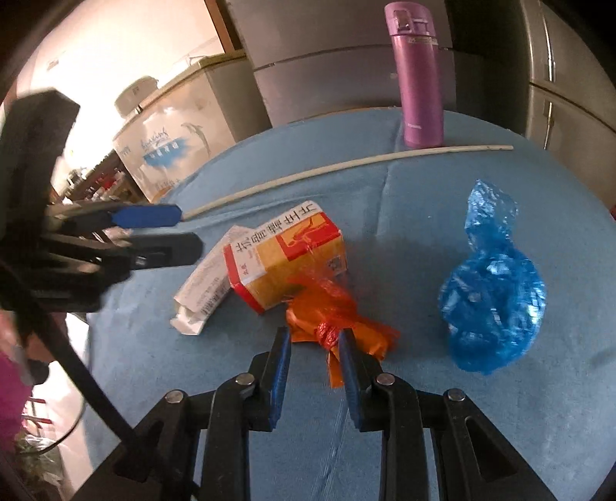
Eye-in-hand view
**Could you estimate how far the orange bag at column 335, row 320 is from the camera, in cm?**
13.7

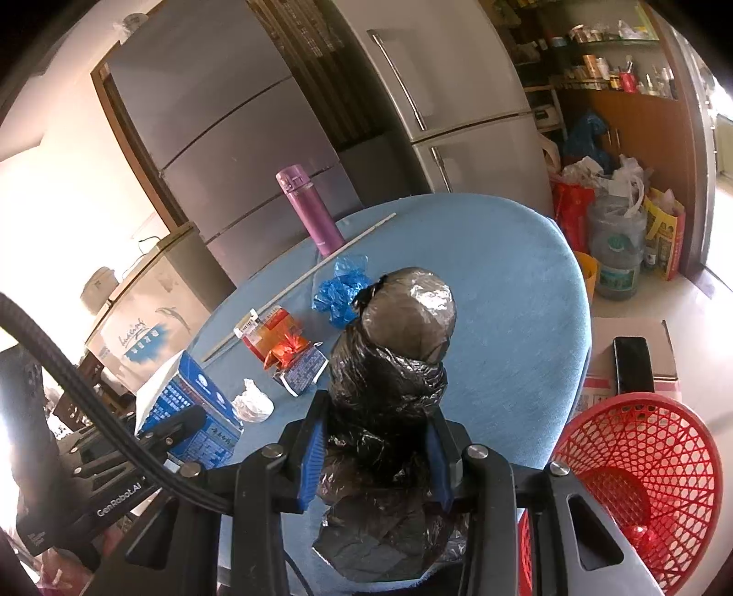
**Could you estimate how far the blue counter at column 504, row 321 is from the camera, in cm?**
27.7

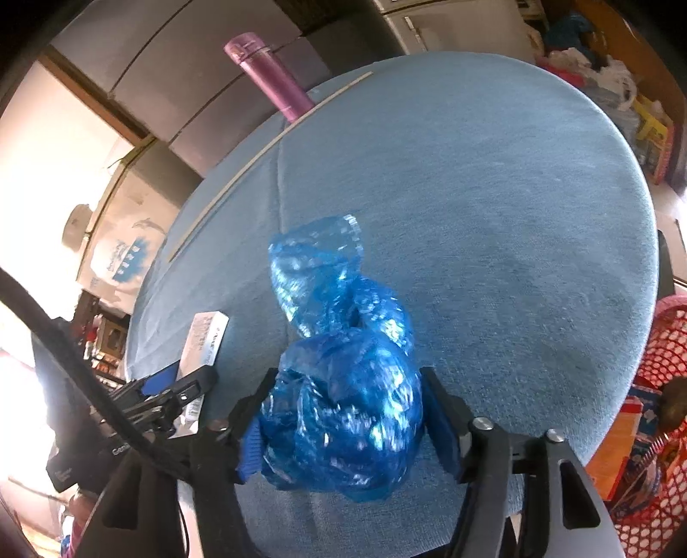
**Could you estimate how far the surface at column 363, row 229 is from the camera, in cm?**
18.7

